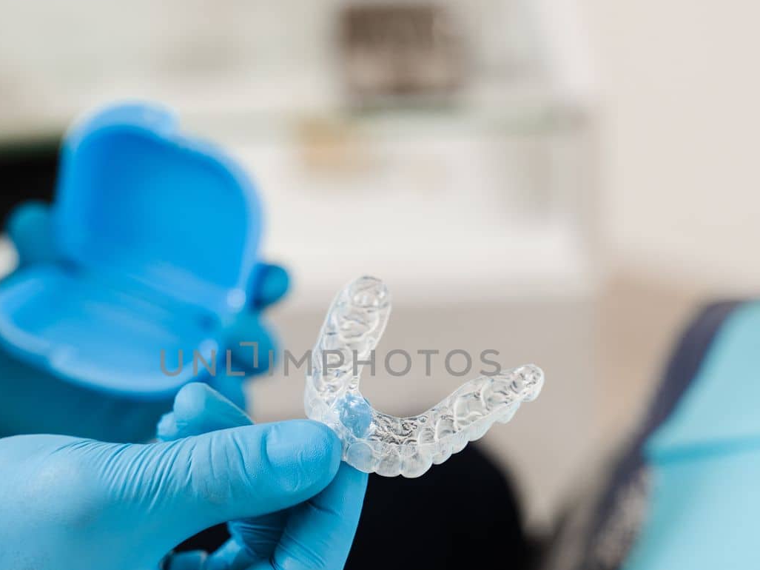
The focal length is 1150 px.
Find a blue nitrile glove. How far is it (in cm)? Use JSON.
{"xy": [89, 554], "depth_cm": 28.2}
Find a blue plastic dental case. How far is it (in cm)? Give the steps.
Location: (132, 258)
Endpoints: (73, 382), (189, 138)
Apparent size = √((189 - 73)² + (382 - 138)²) = 270 px
Real size ≈ 10.3 cm
Distance = focal length × real size / apparent size = 1150 × 10.3 / 270 = 43.9 cm
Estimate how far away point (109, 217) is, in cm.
45.7
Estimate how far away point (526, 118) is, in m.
0.544
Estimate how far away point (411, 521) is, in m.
0.430
